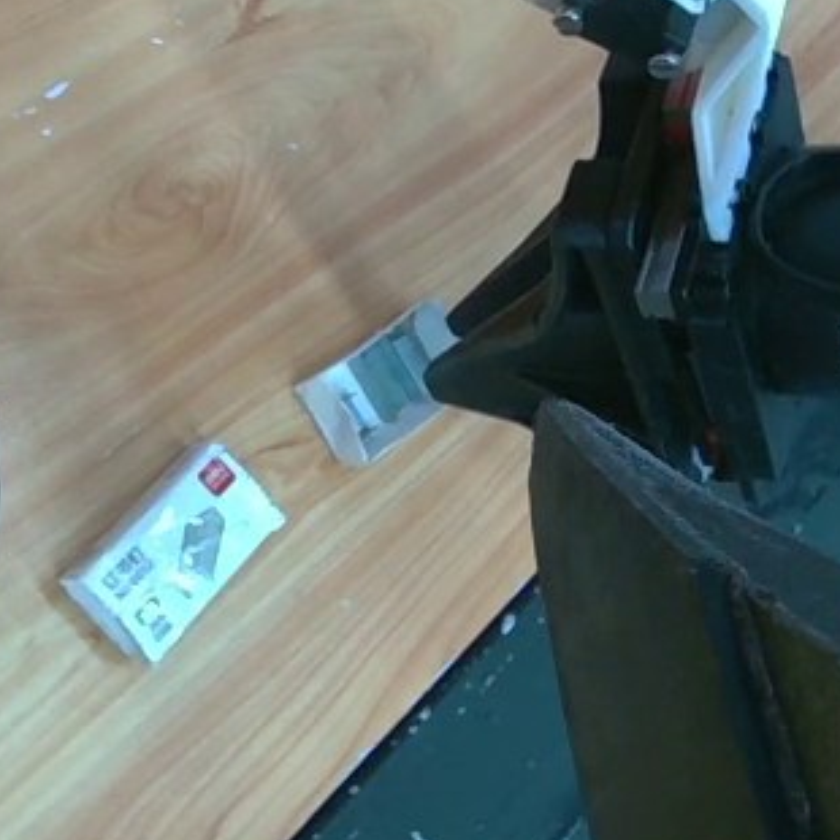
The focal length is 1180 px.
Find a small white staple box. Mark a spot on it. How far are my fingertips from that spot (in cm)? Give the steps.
Where the fingertips would meet: at (259, 419), depth ≈ 14.9 cm
Small white staple box: at (166, 562), depth ≈ 30.5 cm
Forward = object depth - fingertip depth = 30.5 - 14.9 = 15.6 cm
Right of the fingertips ≈ -2.6 cm
Down from the fingertips ≈ 5.5 cm
Distance = sqrt(forward^2 + right^2 + down^2) = sqrt(15.6^2 + (-2.6)^2 + 5.5^2) = 16.7 cm
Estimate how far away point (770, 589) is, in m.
0.087
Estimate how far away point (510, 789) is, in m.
0.360
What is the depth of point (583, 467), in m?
0.123
